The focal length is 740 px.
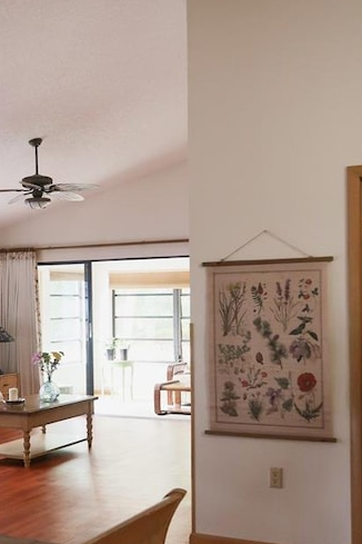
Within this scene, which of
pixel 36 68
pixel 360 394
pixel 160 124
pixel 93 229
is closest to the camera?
pixel 360 394

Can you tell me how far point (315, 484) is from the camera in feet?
12.9

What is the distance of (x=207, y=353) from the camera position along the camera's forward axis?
4195 mm

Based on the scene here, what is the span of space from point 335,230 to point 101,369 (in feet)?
26.5

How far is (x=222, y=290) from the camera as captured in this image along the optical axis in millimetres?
4165

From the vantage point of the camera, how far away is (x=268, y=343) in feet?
13.3

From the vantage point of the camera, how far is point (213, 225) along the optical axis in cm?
423

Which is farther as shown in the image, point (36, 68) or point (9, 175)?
point (9, 175)

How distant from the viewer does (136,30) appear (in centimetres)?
548

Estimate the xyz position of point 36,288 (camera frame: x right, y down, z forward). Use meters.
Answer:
(-1.94, 0.22, 9.83)

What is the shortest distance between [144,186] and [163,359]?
10.8ft

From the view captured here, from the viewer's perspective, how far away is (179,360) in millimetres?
11300

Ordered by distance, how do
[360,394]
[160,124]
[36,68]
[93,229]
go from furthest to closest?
[93,229], [160,124], [36,68], [360,394]

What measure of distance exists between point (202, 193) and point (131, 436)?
13.5 feet

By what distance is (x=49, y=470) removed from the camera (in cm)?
611

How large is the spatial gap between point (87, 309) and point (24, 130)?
11.2ft

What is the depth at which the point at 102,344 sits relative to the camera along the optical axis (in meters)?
11.7

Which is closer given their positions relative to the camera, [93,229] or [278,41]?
[278,41]

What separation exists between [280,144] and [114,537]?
3.08 meters

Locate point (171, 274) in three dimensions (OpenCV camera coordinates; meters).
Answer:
(-0.15, 0.04, 11.62)

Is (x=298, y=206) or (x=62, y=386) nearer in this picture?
(x=298, y=206)

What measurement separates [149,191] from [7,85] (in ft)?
12.2

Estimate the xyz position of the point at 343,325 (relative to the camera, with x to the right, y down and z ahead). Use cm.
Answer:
(84, 28, 395)
